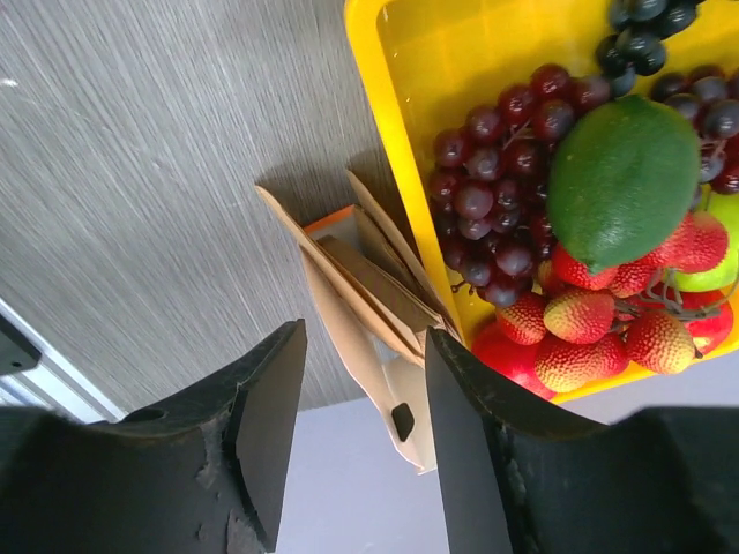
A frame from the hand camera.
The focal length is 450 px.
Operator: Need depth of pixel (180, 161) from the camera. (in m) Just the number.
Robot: 0.264
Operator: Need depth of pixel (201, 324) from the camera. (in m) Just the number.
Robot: 0.361
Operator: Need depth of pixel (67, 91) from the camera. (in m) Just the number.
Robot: 0.229
